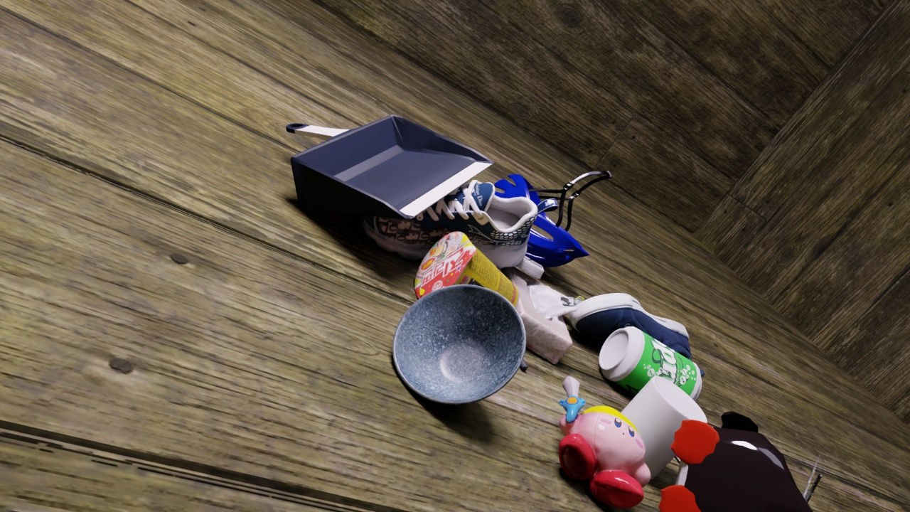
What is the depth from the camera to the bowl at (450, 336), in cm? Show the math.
Opposite edges: (392, 344), (525, 344)
True size across the view ≈ 13.9 cm
Size in the image = 525 − 392 = 133 px
Focal length ≈ 650 px
Distance from the camera = focal length × true size / size in the image = 650 × 13.9 / 133 = 67.9 cm
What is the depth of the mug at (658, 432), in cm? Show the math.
Opposite edges: (698, 405), (645, 463)
True size across the view ≈ 9.6 cm
Size in the image = √((698 − 645)² + (463 − 405)²) = 79 px
Distance from the camera = focal length × true size / size in the image = 650 × 9.6 / 79 = 79.0 cm
